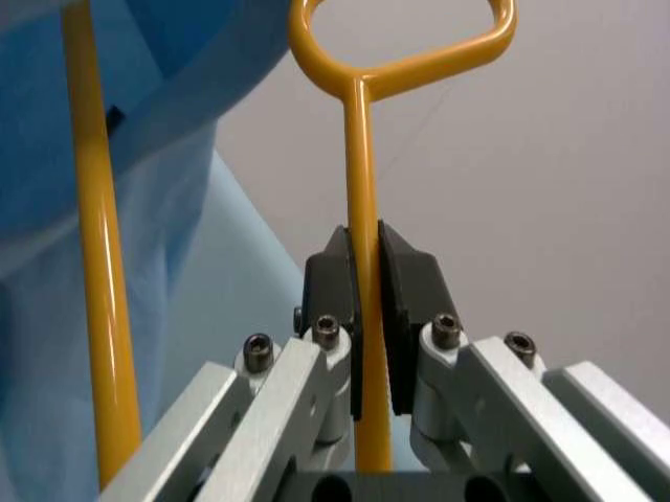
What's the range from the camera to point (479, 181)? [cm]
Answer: 66.7 cm
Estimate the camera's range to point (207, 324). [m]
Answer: 0.576 m
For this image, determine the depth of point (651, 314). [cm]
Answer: 57.7 cm
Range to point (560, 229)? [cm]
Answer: 62.5 cm
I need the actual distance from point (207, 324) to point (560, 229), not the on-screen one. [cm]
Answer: 64.9 cm
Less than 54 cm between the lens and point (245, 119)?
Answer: No
